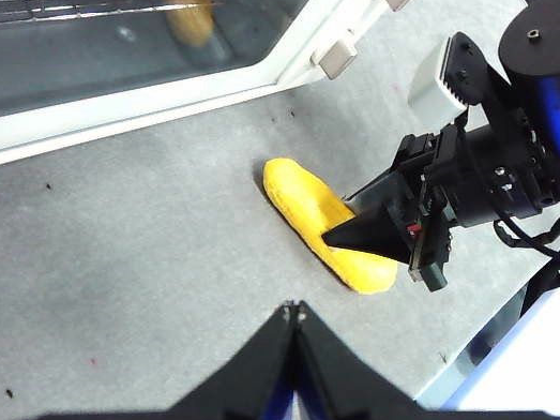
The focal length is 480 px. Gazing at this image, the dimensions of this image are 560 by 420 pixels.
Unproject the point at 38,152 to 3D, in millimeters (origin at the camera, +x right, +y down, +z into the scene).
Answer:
(-138, -33, 283)

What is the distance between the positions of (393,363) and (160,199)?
0.713 feet

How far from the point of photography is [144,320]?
300 millimetres

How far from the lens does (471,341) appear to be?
0.43 metres

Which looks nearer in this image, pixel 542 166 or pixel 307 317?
pixel 307 317

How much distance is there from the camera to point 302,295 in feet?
1.19

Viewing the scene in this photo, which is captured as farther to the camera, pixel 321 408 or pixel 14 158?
pixel 14 158

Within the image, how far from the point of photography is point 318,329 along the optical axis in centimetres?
10.9

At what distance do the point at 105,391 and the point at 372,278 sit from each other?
0.19 meters

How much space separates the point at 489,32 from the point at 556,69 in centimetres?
56.6

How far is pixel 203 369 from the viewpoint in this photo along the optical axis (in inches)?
11.99

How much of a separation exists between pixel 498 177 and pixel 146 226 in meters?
0.22

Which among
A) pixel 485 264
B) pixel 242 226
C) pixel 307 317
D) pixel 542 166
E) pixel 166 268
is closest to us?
pixel 307 317

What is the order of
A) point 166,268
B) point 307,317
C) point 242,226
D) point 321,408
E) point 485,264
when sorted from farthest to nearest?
point 485,264, point 242,226, point 166,268, point 307,317, point 321,408

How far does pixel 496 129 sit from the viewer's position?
25.9cm

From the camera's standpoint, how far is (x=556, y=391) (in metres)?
0.46

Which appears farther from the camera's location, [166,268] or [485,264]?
[485,264]

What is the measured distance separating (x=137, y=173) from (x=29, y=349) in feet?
0.43

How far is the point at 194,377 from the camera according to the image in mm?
300

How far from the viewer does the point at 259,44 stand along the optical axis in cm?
32.2

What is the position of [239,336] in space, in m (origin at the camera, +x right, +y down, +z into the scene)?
(-0.027, 0.085, 0.325)

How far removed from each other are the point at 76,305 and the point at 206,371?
0.09 m

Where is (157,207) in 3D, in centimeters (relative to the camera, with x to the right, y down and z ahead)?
(-8.3, -0.2, 33.6)
